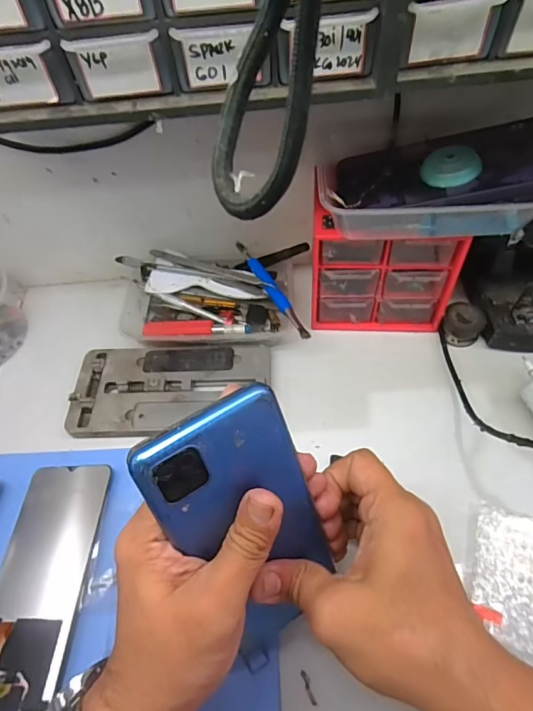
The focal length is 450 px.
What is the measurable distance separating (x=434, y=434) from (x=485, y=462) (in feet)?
0.144

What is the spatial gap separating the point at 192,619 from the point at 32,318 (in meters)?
0.397

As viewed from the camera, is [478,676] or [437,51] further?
[437,51]

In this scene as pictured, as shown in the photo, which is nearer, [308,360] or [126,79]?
[126,79]

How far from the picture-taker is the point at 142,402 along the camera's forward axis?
1.329ft

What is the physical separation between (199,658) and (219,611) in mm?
22

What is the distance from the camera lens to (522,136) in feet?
1.146

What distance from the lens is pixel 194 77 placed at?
24.7cm

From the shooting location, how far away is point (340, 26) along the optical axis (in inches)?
9.07

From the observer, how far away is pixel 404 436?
1.267 feet

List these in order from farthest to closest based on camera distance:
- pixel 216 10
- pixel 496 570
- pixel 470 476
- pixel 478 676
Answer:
pixel 470 476 > pixel 496 570 > pixel 216 10 > pixel 478 676

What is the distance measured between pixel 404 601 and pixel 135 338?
12.71 inches

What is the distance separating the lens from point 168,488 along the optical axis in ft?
0.670

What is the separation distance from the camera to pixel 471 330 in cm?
42.2

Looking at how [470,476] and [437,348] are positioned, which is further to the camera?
[437,348]

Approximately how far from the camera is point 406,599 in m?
0.215

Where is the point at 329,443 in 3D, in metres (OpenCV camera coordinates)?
(0.054, 0.075, 0.384)

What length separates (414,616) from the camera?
0.212 meters

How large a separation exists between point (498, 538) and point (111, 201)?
1.436 feet

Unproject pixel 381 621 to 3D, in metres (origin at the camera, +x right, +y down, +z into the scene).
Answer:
(0.054, 0.125, 0.211)

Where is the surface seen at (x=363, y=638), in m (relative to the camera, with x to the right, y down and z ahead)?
(0.045, 0.132, 0.210)

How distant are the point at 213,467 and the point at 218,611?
0.203 ft

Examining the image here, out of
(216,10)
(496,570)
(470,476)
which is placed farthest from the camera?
(470,476)
